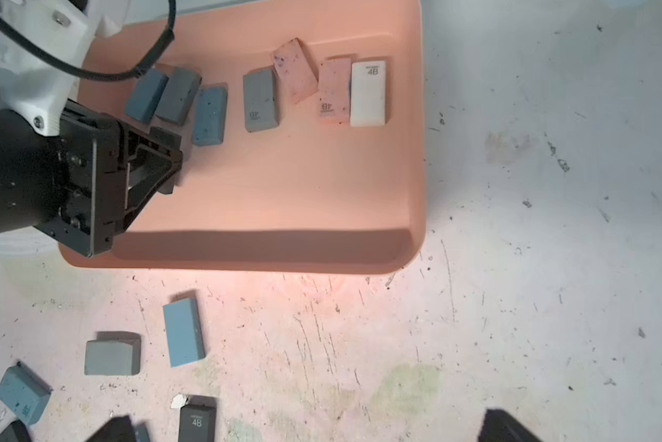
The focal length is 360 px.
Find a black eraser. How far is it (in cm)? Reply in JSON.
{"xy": [196, 434], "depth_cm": 25.7}
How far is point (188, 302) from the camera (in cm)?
27.7
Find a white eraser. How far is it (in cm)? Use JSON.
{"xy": [366, 71], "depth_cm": 27.2}
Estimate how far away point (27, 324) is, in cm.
32.4
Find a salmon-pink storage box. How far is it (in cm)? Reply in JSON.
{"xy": [306, 197], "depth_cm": 27.6}
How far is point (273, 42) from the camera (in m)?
0.305
